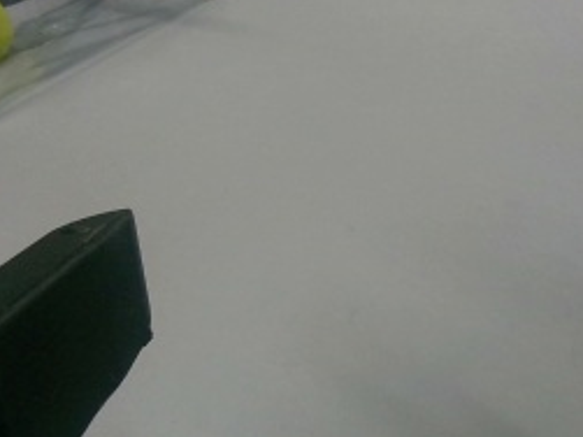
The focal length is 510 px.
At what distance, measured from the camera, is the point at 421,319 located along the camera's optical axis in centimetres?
15.9

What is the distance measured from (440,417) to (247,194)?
13.7cm

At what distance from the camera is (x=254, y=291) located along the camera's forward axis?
190 mm

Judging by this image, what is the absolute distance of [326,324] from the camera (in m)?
0.17

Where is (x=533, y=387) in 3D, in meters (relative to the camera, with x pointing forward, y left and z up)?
(0.131, -0.067, -0.047)

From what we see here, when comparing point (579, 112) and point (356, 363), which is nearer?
point (356, 363)

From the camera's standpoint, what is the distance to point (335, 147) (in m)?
0.24

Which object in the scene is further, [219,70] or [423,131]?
[219,70]

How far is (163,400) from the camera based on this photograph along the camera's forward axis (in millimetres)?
166

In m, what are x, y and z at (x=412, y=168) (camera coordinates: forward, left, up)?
(0.218, -0.053, 0.022)

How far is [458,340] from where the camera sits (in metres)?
0.15

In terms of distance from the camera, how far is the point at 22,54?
0.49 metres

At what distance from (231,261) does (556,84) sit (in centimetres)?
17.7

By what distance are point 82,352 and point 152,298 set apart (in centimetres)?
13.2

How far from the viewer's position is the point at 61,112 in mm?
367

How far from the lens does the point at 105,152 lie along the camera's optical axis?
306mm

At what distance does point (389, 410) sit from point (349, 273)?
0.06 metres

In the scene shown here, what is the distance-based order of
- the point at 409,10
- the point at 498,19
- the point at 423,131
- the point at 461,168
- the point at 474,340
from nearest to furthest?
1. the point at 474,340
2. the point at 461,168
3. the point at 423,131
4. the point at 498,19
5. the point at 409,10

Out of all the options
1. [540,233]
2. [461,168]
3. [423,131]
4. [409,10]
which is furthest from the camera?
[409,10]

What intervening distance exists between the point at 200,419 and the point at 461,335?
84 mm

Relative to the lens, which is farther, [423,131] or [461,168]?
[423,131]

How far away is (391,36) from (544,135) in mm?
151

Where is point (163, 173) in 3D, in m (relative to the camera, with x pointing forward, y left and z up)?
(0.271, 0.064, 0.023)
